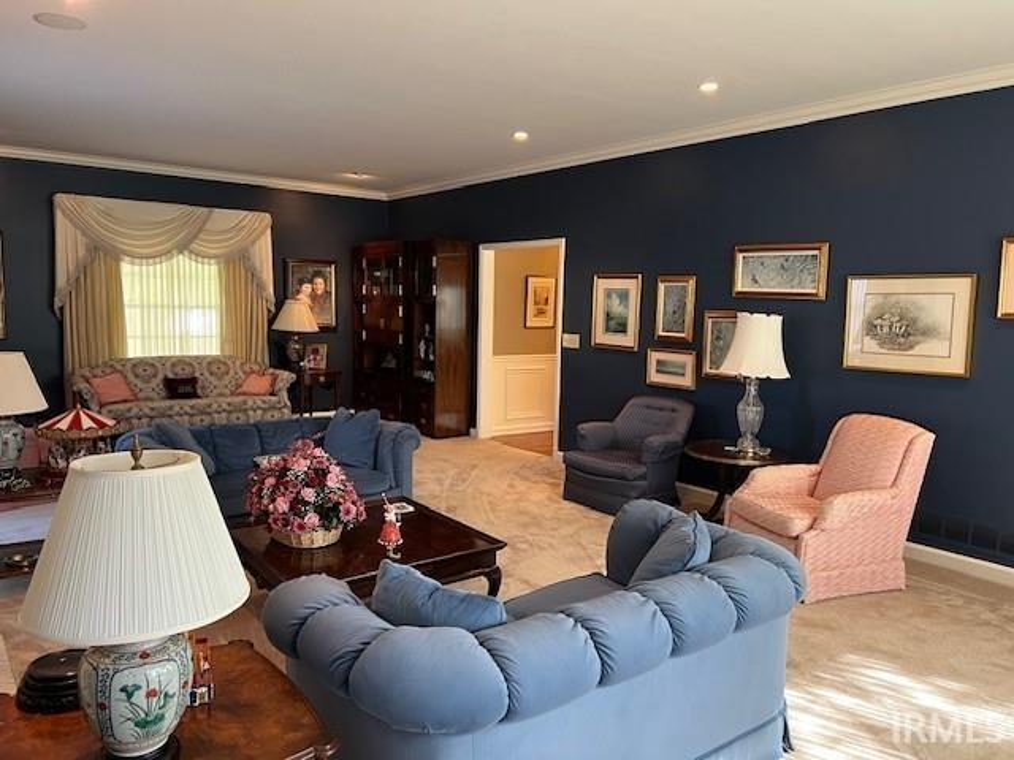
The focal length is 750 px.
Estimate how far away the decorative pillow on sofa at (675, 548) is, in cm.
246.7
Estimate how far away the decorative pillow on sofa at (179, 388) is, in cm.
763.7
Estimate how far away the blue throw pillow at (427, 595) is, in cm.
197.9
